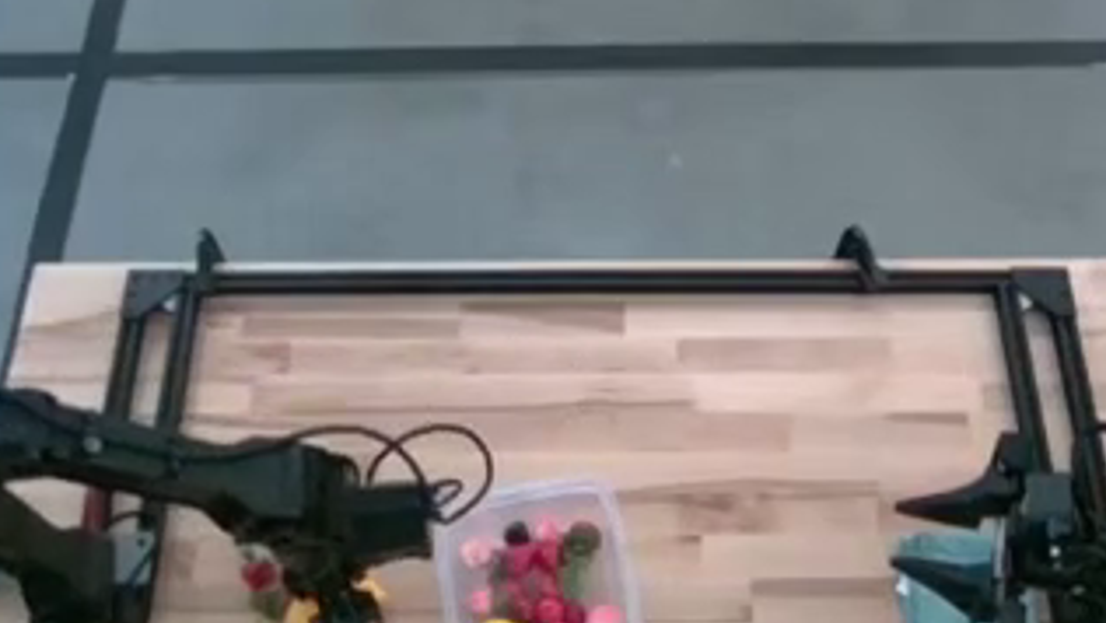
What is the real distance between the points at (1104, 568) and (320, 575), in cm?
60.9
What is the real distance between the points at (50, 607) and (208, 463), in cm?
23.8
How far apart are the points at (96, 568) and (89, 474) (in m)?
0.216
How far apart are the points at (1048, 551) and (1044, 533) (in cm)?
1.6
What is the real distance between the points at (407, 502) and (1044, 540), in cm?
46.7
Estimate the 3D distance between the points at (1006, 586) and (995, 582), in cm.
1.4
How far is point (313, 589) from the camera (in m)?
0.953
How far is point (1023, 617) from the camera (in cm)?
79.7
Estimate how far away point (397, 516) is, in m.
0.871
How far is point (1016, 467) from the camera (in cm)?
86.7
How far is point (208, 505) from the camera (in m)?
0.795
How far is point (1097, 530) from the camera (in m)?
0.831
